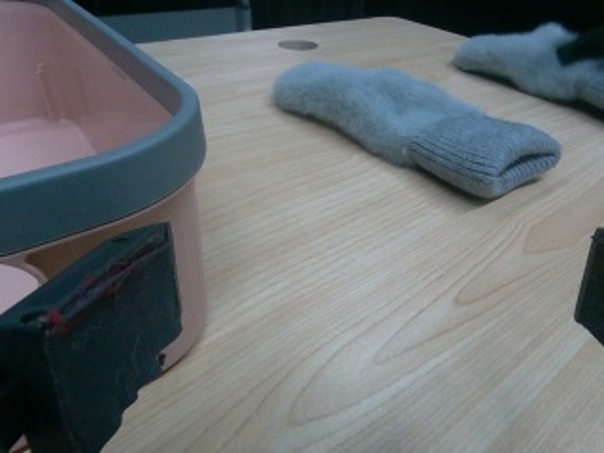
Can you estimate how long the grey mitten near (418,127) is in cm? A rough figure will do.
21
